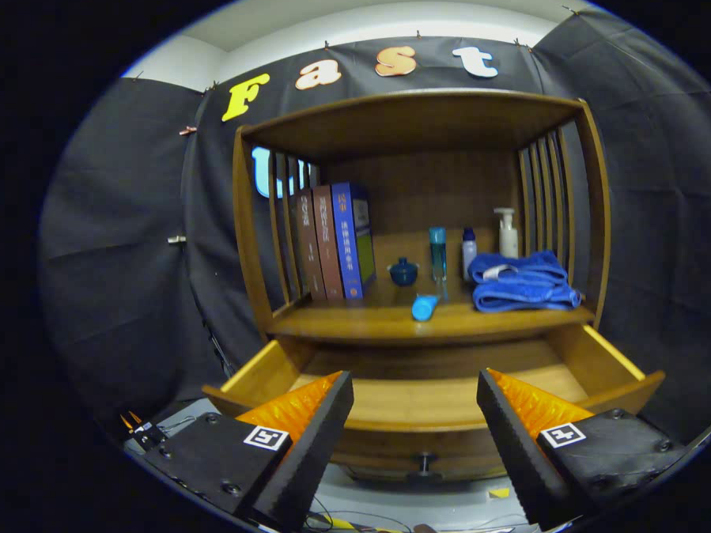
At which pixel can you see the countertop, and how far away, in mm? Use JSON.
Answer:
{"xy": [379, 319], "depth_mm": 430}

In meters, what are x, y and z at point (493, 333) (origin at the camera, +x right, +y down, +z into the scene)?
(0.184, 0.106, 0.306)

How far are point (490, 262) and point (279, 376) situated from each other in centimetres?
44.8

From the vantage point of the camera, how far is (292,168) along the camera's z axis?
0.59 m

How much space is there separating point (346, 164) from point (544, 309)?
25.55 inches

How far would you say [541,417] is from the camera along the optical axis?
65mm

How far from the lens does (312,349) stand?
1.765ft

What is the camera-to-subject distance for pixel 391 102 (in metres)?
0.32

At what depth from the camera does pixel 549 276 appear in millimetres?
336

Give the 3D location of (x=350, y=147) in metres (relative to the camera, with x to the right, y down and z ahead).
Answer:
(-0.026, -0.322, 0.559)

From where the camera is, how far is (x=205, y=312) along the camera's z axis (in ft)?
4.28

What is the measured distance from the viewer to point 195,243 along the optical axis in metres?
1.24

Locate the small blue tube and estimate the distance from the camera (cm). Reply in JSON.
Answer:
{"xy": [422, 307], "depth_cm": 38.6}

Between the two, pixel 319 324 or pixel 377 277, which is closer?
pixel 319 324

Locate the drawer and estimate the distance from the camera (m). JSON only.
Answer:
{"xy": [425, 388], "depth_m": 0.377}

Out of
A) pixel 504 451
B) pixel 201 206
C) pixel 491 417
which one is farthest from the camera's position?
pixel 201 206

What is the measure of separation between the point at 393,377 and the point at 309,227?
1.273ft

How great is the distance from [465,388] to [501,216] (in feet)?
1.46

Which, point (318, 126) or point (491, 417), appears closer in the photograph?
point (491, 417)

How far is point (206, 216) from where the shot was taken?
1.24m

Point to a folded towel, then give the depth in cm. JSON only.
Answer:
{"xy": [524, 275], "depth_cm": 35.4}

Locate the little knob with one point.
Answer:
(424, 459)
